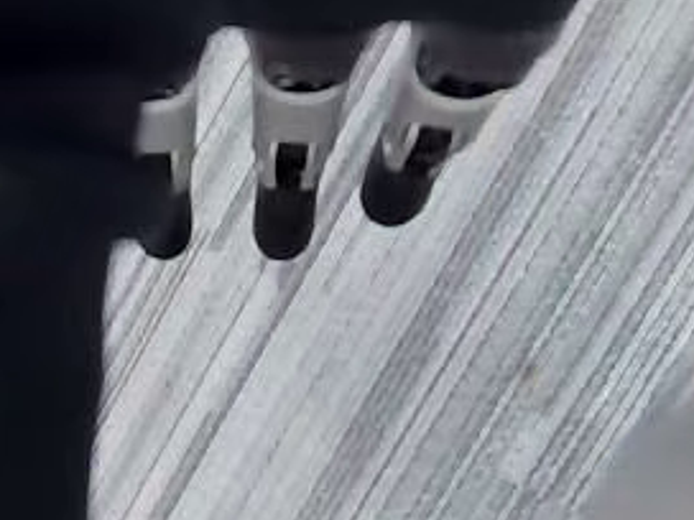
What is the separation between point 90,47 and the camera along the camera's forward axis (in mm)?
49

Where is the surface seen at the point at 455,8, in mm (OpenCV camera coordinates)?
(8, -21, 74)

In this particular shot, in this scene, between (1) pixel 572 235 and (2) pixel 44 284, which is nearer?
(2) pixel 44 284

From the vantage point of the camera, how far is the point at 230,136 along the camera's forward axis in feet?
2.121

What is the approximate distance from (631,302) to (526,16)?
470 millimetres

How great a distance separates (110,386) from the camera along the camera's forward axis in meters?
0.598

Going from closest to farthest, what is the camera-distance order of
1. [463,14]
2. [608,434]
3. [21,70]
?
[21,70] < [463,14] < [608,434]

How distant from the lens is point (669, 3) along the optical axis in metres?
0.592

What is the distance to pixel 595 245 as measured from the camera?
1.781 ft

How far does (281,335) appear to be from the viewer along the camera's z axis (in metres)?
0.575

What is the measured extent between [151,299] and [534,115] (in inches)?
11.91

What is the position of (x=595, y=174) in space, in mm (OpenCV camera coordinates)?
(152, -49, 561)

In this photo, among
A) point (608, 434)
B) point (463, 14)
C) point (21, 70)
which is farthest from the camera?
point (608, 434)

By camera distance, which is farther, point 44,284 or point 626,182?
point 626,182

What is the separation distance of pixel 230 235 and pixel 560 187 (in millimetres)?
231

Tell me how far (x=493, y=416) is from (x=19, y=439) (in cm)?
49.1

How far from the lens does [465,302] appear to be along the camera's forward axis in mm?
550

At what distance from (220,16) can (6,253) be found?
0.024m

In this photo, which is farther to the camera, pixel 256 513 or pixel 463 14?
pixel 256 513

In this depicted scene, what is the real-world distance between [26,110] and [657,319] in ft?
1.684

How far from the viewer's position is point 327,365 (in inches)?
21.95

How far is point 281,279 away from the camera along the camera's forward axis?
59.2cm

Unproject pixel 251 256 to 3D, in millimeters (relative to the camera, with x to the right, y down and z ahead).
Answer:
(-74, -4, 606)
